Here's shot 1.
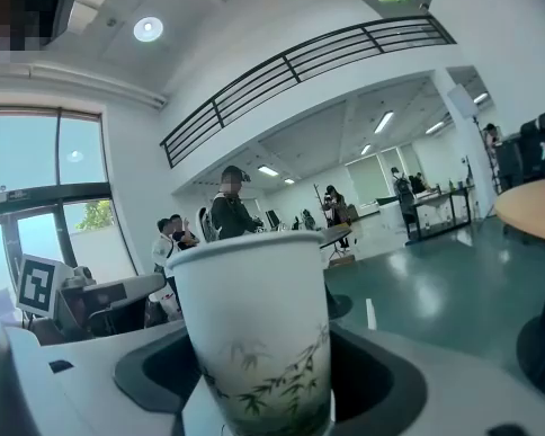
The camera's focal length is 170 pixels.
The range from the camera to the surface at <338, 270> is 1.29 meters.
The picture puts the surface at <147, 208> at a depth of 1.59 meters.
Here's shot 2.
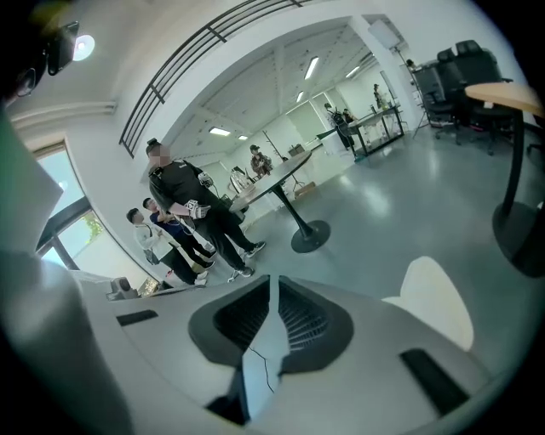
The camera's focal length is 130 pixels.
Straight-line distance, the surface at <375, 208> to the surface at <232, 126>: 2.74 meters.
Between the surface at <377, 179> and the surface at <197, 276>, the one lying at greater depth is the surface at <197, 276>.
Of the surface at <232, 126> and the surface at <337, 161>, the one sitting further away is the surface at <232, 126>.
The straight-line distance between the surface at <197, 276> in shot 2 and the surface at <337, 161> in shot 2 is 2.26 meters.
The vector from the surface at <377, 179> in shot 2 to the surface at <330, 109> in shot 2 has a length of 1.72 meters.
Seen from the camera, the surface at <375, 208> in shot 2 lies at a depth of 0.56 meters.
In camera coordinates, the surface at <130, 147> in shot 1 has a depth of 1.61 meters.
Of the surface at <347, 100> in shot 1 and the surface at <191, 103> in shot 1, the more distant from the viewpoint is the surface at <191, 103> in shot 1.
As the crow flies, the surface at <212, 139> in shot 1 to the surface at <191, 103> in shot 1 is 0.75 meters.
